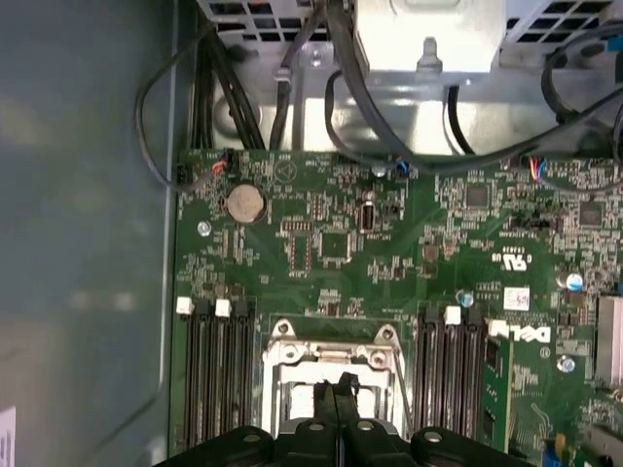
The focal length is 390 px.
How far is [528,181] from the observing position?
202mm

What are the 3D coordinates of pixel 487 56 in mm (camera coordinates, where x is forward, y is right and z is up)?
(124, 58, 59)

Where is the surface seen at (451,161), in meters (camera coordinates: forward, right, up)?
(0.204, 0.075, 0.041)

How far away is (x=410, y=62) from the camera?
0.126 m

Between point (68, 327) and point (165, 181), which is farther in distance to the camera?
point (165, 181)

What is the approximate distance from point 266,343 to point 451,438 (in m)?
0.125

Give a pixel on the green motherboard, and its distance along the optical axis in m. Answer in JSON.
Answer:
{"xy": [389, 253], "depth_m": 0.208}

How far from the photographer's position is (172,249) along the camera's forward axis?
0.216 meters

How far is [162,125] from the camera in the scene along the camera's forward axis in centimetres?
20.0

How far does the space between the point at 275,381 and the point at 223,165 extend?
0.119m

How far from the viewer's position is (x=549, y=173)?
7.93 inches

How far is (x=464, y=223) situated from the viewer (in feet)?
0.672

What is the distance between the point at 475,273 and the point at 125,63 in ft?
0.646

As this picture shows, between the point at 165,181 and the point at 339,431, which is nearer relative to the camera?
the point at 339,431

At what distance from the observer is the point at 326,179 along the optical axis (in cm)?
21.0

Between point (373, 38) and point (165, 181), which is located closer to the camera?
point (373, 38)

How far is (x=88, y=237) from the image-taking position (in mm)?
146
